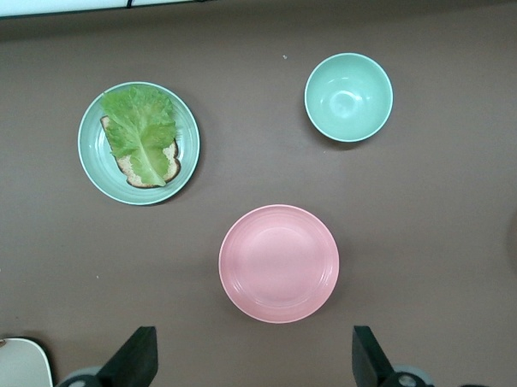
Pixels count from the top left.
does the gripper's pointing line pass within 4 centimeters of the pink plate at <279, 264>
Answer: No.
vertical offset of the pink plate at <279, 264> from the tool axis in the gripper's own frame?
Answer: Down: 6.8 centimeters.
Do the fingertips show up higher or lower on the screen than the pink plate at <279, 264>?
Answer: Lower.
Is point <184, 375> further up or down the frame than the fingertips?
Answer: Down.
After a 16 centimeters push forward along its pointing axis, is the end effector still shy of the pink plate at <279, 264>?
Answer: Yes.
